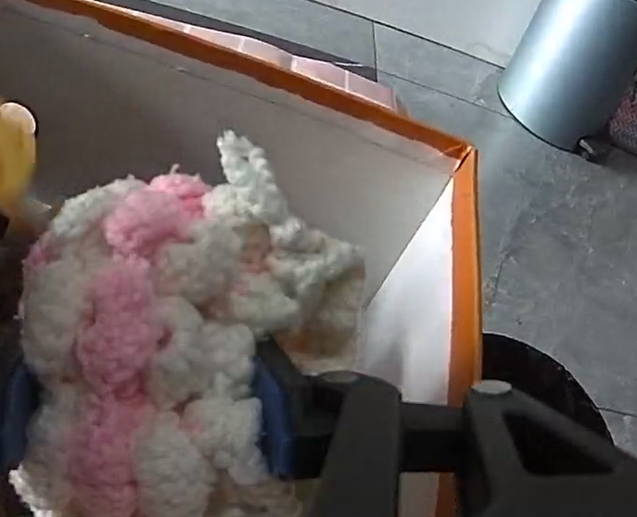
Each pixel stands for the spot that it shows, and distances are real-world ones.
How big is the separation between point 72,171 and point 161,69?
74mm

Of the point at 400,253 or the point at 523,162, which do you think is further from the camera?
the point at 523,162

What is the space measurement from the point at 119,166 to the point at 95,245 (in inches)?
6.61

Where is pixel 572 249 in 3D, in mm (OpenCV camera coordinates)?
(450, -6, 1164)

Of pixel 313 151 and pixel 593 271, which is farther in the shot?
pixel 593 271

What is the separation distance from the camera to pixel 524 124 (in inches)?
54.34

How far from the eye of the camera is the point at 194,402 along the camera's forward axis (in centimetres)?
11.6

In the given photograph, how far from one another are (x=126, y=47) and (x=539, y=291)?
940mm

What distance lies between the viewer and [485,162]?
4.068ft

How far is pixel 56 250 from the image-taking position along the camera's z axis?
118mm

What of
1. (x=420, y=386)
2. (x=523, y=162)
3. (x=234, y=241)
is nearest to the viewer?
(x=234, y=241)

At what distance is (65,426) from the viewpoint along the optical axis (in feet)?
0.35

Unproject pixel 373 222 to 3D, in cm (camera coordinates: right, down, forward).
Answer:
(2.2, -1.4, 28.0)

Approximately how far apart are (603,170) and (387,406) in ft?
4.68

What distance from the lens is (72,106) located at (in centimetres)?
26.0

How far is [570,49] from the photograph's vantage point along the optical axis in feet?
4.08

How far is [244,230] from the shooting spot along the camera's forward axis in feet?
0.45

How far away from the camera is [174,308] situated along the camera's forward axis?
4.67 inches

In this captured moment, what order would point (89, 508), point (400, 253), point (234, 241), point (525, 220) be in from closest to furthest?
point (89, 508)
point (234, 241)
point (400, 253)
point (525, 220)

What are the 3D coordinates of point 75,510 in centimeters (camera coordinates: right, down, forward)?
(-3.8, 4.3, 10.6)

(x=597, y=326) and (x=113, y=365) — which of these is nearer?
(x=113, y=365)

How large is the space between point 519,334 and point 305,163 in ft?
2.63

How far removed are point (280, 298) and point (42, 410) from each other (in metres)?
0.05
